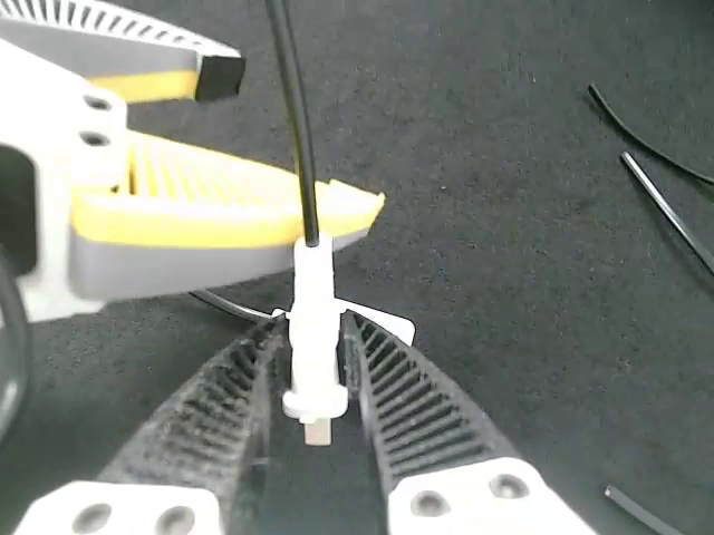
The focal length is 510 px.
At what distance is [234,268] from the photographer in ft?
0.32

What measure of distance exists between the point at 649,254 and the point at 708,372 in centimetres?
5.8

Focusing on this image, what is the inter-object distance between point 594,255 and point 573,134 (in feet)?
0.23

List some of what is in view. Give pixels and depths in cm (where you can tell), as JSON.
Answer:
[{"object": "slim white plastic two-prong plug", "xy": [312, 279], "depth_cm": 10.6}, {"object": "glossy black cord", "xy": [290, 112]}]

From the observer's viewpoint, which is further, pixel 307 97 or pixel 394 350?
pixel 307 97

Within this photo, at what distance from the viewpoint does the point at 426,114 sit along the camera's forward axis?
265mm

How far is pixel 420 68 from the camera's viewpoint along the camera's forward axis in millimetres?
276

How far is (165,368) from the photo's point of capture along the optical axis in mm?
205

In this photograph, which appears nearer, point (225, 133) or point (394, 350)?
point (394, 350)

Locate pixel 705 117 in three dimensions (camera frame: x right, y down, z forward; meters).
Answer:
(0.196, -0.079, 0.280)

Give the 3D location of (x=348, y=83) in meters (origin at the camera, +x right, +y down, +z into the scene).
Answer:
(-0.001, -0.094, 0.268)

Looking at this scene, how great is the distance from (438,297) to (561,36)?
18.1 centimetres

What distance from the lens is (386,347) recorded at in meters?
0.11

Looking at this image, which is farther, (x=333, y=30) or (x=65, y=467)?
(x=333, y=30)

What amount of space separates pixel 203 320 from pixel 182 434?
0.431ft

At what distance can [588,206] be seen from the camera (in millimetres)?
252

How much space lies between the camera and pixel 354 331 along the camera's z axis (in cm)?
11.9

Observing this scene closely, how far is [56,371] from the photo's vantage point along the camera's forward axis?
201 millimetres
